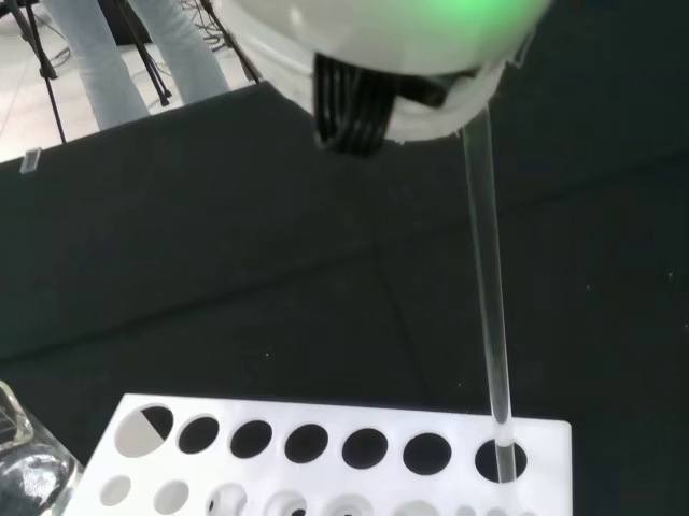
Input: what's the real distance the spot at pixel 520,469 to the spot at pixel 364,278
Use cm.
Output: 23.6 centimetres
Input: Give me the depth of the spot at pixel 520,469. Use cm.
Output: 29.1 centimetres
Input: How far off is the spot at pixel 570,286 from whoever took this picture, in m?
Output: 0.454 metres
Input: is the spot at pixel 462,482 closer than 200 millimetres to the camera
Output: no
